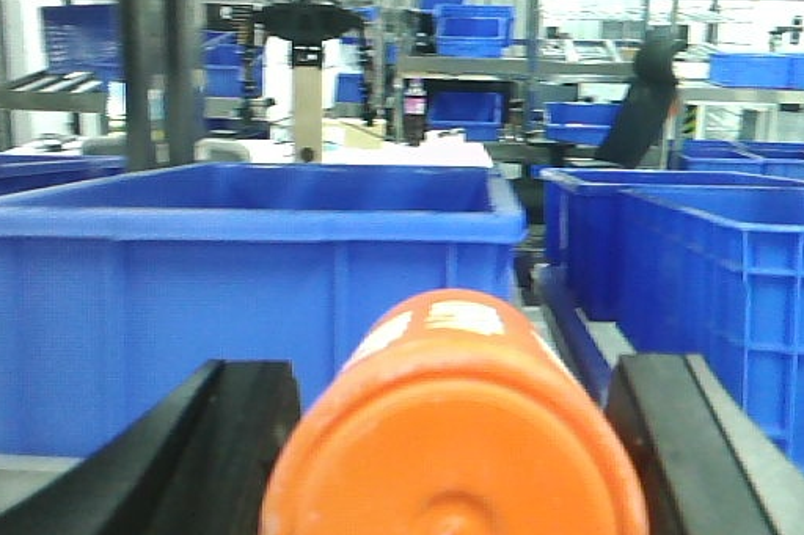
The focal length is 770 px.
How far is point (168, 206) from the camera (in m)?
0.77
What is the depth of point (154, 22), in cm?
109.9
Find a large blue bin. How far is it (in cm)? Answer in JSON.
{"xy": [118, 283], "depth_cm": 45.8}
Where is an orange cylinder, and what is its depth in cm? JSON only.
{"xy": [453, 471], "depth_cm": 8.4}
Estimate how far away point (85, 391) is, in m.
0.47
